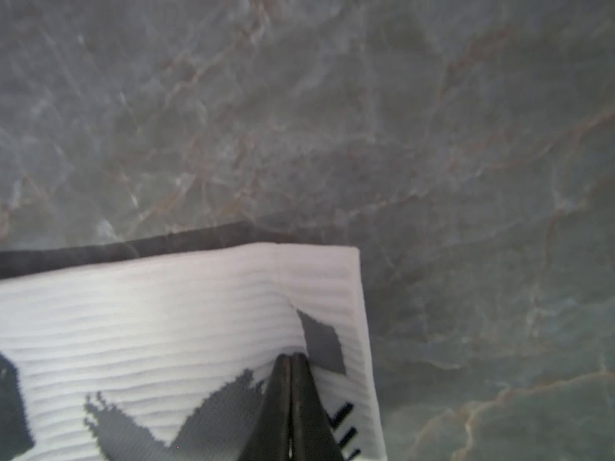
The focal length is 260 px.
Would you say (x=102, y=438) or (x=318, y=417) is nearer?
(x=318, y=417)

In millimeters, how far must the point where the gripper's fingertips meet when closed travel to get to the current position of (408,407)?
48

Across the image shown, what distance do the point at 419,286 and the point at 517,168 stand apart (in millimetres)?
47

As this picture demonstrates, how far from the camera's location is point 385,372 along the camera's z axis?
3.95 inches

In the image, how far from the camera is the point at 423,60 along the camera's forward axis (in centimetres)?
8.0

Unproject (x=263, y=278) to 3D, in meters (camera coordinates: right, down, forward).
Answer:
(-0.015, 0.015, 0.085)

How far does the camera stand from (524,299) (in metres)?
0.097

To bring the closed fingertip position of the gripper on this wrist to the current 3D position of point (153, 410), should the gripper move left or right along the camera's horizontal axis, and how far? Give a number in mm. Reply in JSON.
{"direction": "left", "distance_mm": 49}

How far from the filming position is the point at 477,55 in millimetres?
81

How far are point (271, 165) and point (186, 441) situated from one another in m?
0.098

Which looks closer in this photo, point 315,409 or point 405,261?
point 315,409

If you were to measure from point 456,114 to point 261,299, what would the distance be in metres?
0.083

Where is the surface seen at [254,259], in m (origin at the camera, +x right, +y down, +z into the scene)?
(-0.018, 0.009, 0.086)

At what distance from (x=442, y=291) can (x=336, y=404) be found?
52 millimetres

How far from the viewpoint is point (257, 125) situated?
0.268ft

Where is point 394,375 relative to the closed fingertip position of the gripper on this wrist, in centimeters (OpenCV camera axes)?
(3.9, 0.2, 0.4)

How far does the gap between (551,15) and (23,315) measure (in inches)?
7.41

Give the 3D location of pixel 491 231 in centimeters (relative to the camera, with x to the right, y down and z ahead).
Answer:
(6.1, 0.0, 9.2)

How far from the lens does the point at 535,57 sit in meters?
0.082

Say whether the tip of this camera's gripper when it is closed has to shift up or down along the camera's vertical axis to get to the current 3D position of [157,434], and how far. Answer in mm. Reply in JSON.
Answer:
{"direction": "down", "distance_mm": 21}

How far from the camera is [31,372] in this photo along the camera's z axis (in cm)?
8.5

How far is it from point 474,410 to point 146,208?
139mm

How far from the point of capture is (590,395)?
10.5cm

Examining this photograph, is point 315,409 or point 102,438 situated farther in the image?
point 102,438

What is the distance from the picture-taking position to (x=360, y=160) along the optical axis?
3.35 inches
